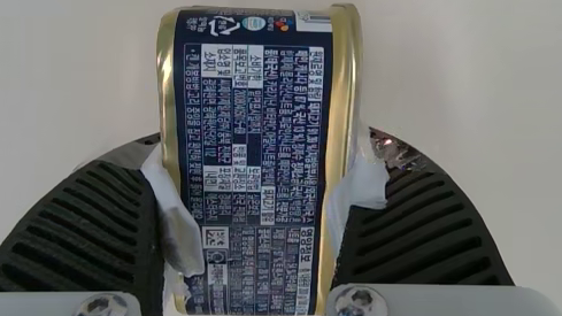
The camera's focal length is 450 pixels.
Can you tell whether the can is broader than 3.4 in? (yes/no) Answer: no
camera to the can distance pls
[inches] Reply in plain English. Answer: The picture puts the can at a depth of 3.9 in.
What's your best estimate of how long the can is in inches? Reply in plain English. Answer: The estimated length of the can is 3.0 in.
